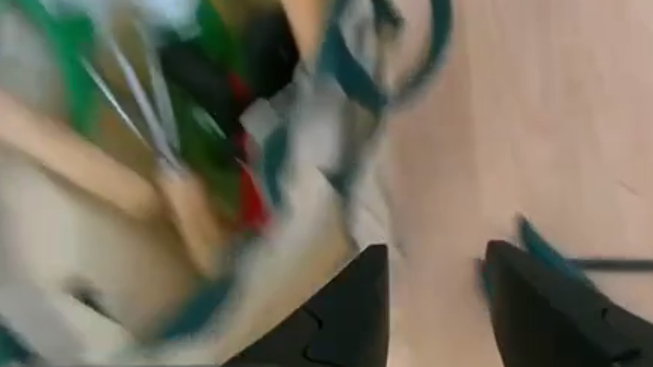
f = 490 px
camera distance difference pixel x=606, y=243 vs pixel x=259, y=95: 5 centimeters.
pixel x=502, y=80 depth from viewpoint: 30 centimeters.
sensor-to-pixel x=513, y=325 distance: 9 centimeters.
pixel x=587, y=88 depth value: 28 centimeters.
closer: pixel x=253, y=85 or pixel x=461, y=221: Pixel x=253, y=85.
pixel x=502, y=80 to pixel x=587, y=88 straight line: 5 centimeters.
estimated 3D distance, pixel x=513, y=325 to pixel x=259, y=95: 15 centimeters.
